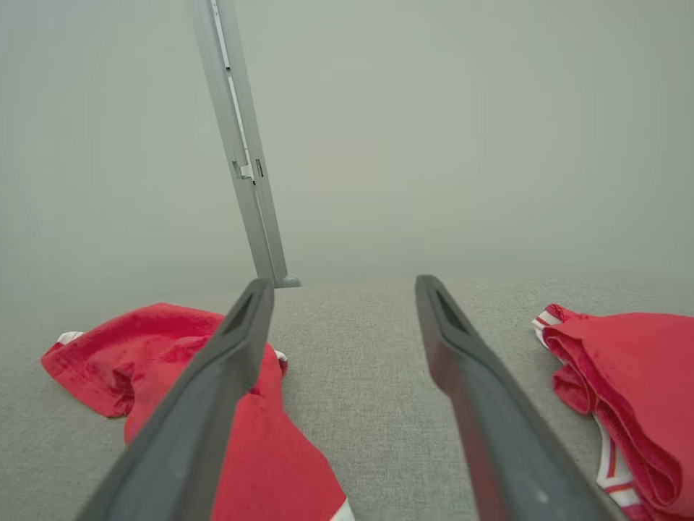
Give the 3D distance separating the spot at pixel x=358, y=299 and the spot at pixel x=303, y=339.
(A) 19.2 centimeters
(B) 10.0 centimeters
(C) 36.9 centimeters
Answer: B
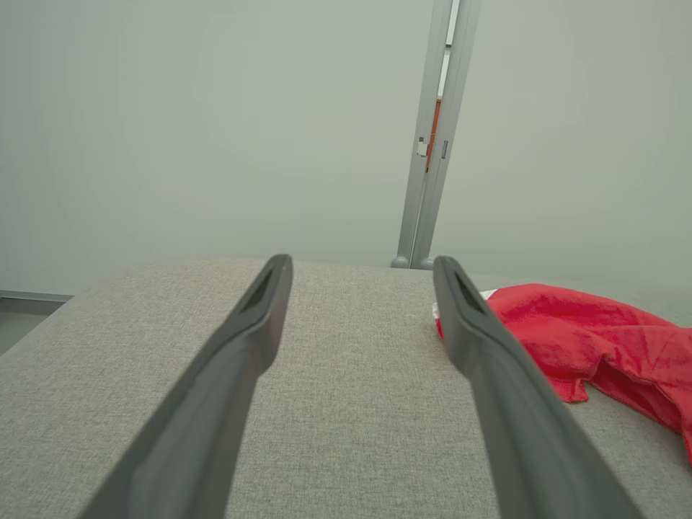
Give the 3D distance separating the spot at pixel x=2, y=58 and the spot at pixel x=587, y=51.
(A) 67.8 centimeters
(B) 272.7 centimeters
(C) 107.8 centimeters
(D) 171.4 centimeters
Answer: C
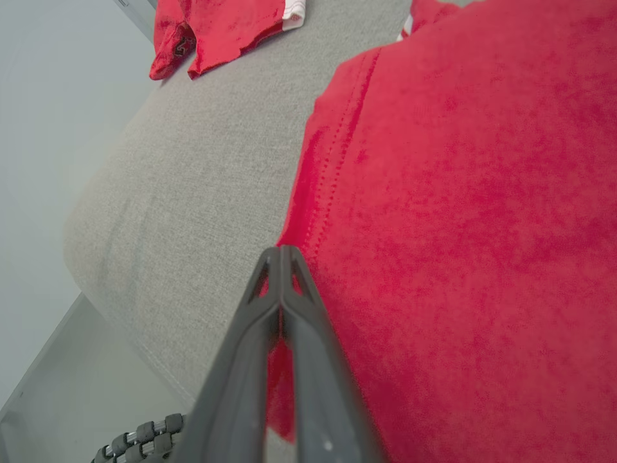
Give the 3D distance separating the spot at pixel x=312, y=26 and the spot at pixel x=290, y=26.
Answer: 1.9 centimeters
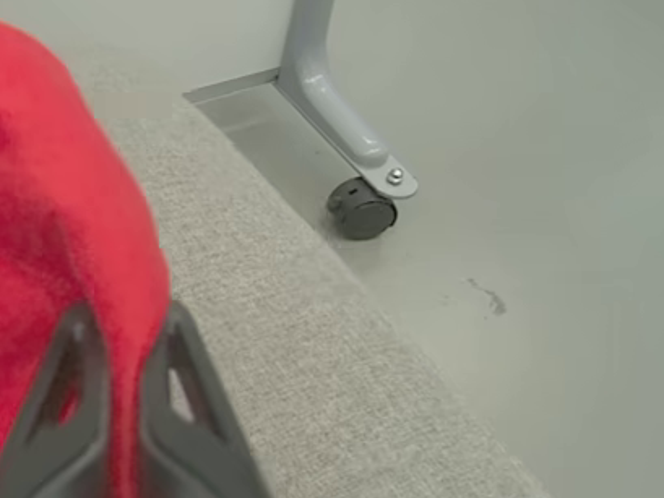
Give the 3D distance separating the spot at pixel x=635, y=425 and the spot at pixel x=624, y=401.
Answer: 2.1 centimeters
